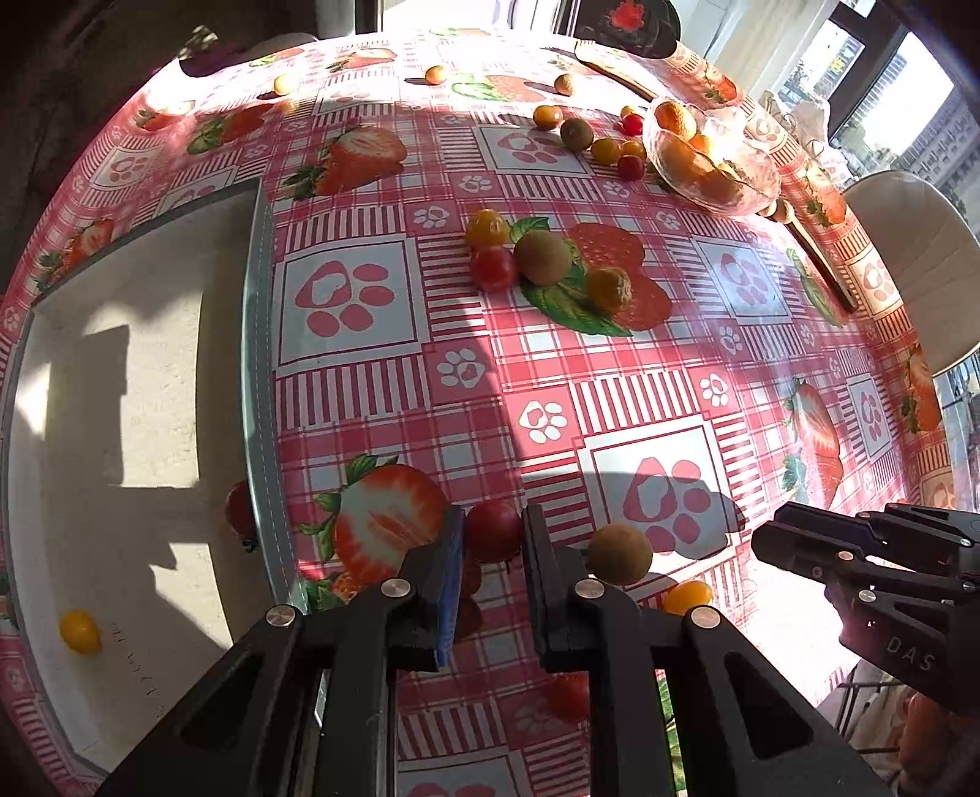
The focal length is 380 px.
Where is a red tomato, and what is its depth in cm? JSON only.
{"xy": [491, 266], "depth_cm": 15.9}
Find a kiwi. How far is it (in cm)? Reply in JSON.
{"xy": [542, 255], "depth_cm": 16.0}
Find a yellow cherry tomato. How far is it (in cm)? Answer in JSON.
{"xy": [488, 228], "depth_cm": 16.6}
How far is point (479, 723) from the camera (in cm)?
11.5
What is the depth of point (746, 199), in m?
0.190
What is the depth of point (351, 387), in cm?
14.9
